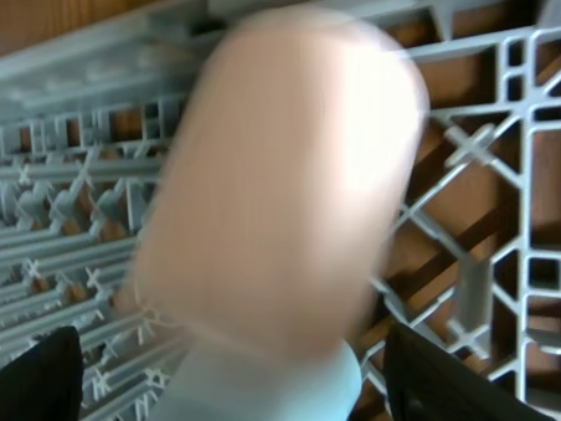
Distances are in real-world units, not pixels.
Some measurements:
The direct distance between the point at [560, 239] and the point at [439, 267] works out to 4.7 centimeters.
Measured from the camera, the point at [32, 206] is 31.9 centimeters away.
The real-world distance between the point at [494, 298] and the point at [75, 154] is approximately 28.5 centimeters.
Between the point at [560, 239] and the point at [101, 11], the object deeper in the scene is the point at [101, 11].
As for the point at [444, 276] and the point at [75, 154], the farther away is the point at [75, 154].
